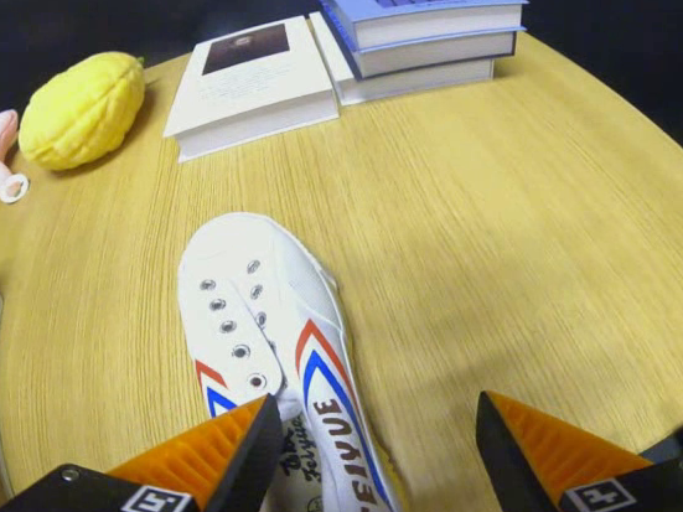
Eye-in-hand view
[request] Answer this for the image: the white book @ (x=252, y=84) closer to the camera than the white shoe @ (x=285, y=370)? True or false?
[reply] false
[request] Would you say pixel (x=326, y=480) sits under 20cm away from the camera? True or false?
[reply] true
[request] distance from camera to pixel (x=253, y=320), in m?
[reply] 0.198m
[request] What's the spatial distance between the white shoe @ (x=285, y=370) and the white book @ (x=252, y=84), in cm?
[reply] 31.8cm
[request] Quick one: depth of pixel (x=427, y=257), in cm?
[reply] 24.8cm
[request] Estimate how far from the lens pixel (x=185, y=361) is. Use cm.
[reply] 23.4cm
